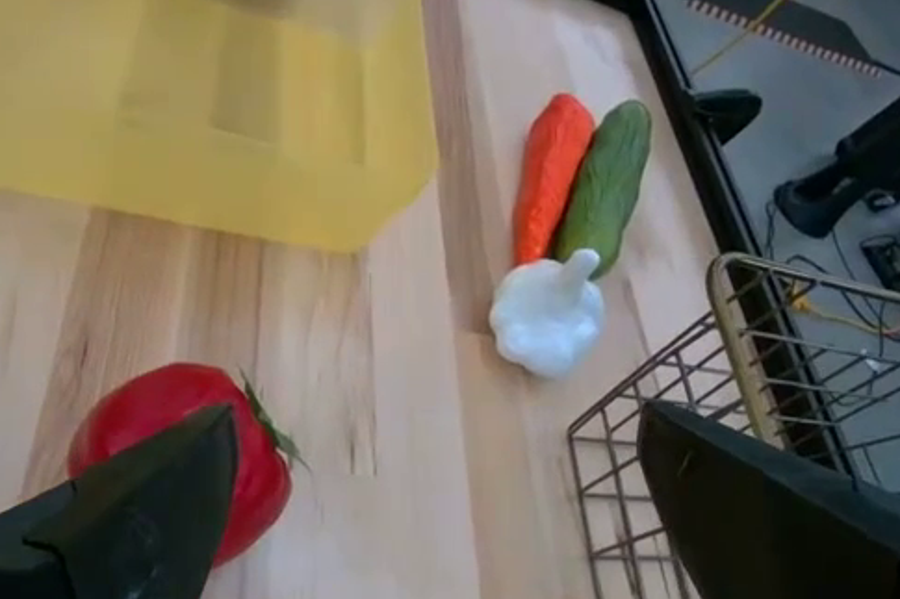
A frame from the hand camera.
Since the red tomato seen at x=164, y=395 won't move, the carrot must go to the left in the image to meet it.
The vertical direction in the picture that takes the carrot to the red tomato seen at x=164, y=395 is down.
versus the carrot, the red tomato seen at x=164, y=395 in camera depth: closer
